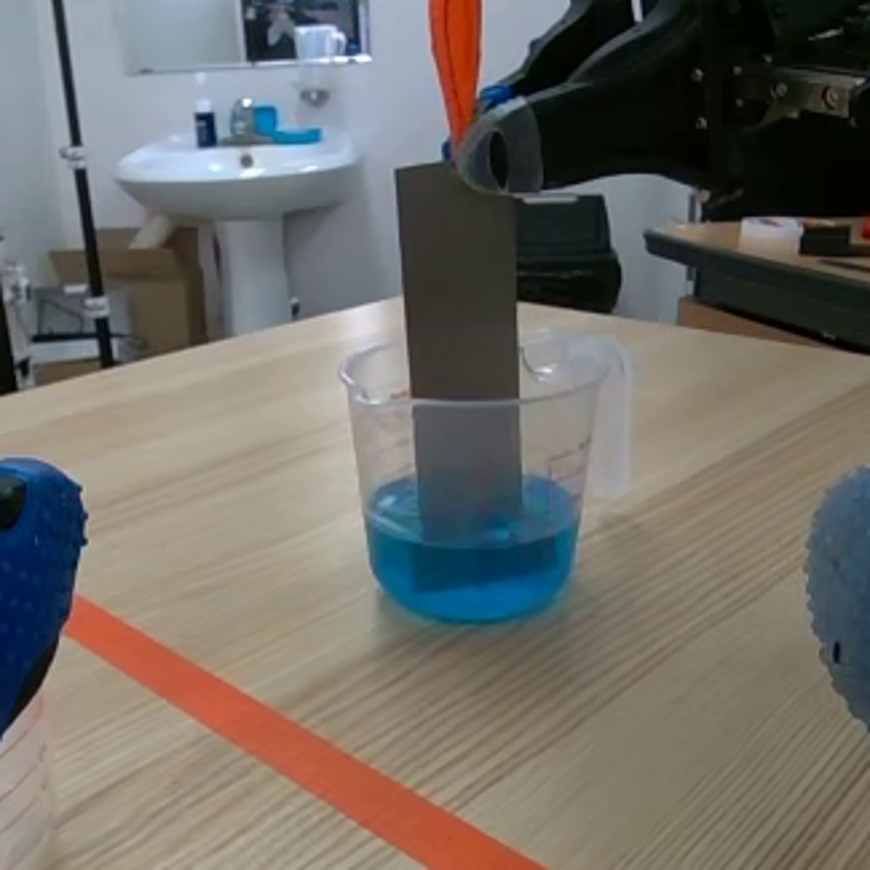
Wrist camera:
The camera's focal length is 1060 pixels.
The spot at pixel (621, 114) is 0.168 metres above the tabletop.
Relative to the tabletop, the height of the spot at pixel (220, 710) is 0.000 metres.
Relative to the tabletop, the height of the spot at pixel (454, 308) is 0.109 metres.
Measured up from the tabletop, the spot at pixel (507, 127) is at 0.165 metres.
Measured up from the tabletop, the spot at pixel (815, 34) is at 0.189 metres.
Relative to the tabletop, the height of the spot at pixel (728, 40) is 0.188 metres.
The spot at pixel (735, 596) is 0.000 metres above the tabletop.
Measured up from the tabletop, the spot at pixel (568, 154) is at 0.157 metres.
